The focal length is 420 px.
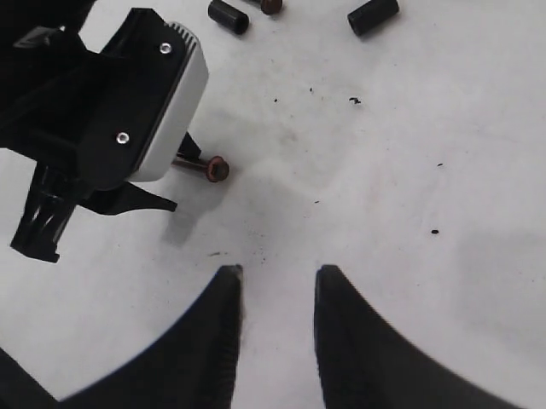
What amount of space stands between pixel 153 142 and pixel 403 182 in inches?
6.74

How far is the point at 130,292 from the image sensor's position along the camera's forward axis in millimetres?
320

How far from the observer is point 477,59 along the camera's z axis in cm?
29.0

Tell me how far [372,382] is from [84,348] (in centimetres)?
31.3

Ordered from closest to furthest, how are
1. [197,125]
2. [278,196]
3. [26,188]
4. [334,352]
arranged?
[334,352], [278,196], [197,125], [26,188]

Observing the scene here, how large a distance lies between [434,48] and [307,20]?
4.10 inches

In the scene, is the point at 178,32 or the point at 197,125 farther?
the point at 197,125

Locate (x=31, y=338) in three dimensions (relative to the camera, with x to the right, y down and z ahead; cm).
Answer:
(-19.5, 12.2, 33.6)

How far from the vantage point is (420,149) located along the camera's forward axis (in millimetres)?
283

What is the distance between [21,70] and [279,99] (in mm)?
195

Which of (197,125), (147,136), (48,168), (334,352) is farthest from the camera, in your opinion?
(197,125)

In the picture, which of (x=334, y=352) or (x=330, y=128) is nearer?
(x=334, y=352)

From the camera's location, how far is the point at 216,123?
0.342 meters

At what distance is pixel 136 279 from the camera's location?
0.322 m

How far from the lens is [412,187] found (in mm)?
277

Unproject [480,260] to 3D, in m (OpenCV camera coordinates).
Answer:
(0.122, 0.045, 0.252)

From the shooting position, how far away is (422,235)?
266mm

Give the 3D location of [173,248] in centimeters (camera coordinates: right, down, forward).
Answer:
(-7.9, 4.8, 32.0)

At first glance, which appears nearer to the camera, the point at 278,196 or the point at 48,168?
the point at 48,168

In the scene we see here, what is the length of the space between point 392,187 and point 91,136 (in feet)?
0.619

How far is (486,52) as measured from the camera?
0.949 ft

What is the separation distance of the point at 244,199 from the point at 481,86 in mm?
182

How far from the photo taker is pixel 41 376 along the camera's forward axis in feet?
1.060
